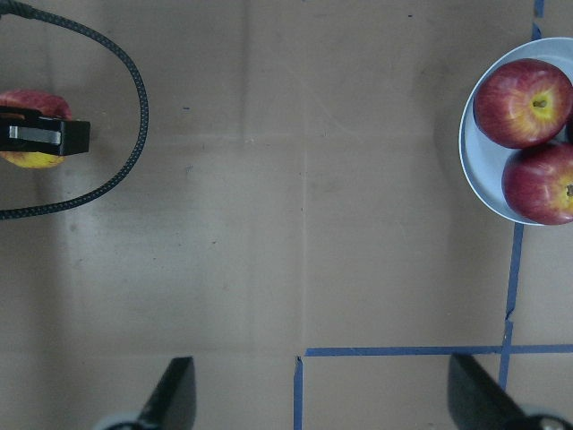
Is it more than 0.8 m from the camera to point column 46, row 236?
No
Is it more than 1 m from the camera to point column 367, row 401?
No
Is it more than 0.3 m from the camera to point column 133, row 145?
Yes
